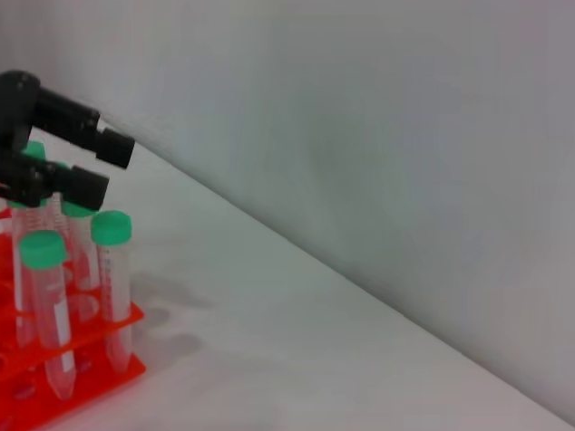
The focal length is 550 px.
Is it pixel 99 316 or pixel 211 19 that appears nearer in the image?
pixel 99 316

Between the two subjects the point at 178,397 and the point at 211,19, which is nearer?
the point at 178,397

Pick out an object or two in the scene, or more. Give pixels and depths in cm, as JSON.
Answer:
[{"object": "capped tubes", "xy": [110, 262], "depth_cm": 32.1}]

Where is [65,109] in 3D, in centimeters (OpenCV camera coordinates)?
(-12.0, -5.8, 30.2)

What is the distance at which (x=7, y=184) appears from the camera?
0.269 meters

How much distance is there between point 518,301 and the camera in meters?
0.404

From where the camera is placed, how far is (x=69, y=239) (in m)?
0.353

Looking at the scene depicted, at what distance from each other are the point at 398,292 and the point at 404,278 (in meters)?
0.016

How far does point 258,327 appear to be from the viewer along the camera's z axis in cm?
43.7

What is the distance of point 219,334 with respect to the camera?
0.425 m

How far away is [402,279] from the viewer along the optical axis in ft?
1.562

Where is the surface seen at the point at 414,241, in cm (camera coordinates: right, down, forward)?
(10.5, 2.1, 45.2)

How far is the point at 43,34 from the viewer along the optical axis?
816 millimetres

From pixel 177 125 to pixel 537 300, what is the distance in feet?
1.422

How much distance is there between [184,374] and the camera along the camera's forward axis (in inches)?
15.27

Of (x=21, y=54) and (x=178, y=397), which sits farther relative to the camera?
(x=21, y=54)

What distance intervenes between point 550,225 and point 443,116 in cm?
10.5

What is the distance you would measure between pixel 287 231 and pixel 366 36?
0.721 ft
